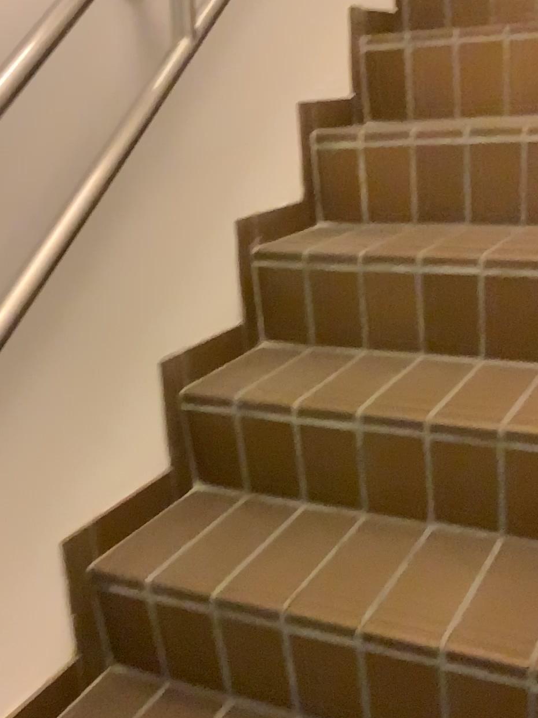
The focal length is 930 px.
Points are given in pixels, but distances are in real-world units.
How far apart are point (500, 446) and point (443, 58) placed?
113cm

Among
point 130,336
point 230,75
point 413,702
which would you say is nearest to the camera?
point 413,702

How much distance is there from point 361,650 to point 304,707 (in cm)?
15

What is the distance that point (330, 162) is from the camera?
1.90 m

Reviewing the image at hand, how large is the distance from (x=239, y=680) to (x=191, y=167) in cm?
80

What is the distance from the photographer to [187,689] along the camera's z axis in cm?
133

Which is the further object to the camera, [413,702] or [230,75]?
[230,75]

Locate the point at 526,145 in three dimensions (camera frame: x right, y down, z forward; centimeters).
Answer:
(47, -39, 173)

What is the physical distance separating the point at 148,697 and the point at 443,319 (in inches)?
30.5

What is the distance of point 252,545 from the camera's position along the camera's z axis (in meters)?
1.38

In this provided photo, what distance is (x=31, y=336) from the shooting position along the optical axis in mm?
1214

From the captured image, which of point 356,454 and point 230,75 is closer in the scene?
point 356,454

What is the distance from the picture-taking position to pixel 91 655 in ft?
4.52

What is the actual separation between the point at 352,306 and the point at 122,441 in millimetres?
495

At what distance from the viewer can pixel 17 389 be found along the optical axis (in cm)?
120

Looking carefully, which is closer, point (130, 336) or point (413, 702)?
point (413, 702)

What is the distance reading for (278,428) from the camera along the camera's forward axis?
1469mm

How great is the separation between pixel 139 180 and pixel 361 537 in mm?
625

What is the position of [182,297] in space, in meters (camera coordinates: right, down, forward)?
(-0.14, -0.10, 1.54)

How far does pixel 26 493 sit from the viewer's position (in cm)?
123

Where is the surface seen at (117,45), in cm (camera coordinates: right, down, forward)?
(-21, -44, 133)

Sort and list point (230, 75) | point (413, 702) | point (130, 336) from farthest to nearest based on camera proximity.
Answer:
point (230, 75) → point (130, 336) → point (413, 702)

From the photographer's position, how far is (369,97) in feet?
6.90
